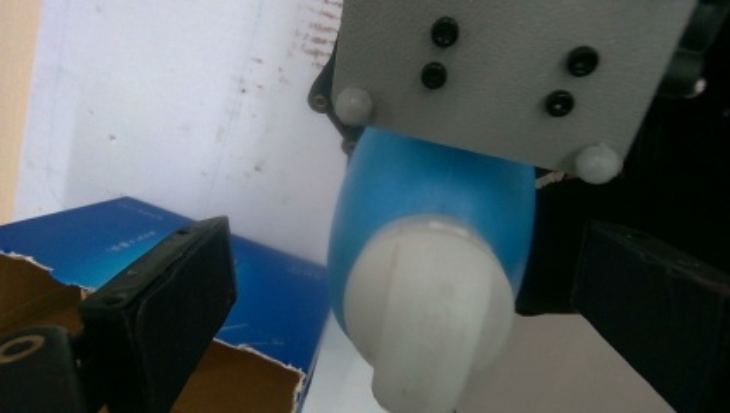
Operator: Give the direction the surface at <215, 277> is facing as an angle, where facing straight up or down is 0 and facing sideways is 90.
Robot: 90°
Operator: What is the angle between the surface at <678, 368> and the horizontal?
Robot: 82°
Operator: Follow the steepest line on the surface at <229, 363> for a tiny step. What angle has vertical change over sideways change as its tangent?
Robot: 88°
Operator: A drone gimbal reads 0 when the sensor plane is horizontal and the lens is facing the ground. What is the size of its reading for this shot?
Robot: 13°
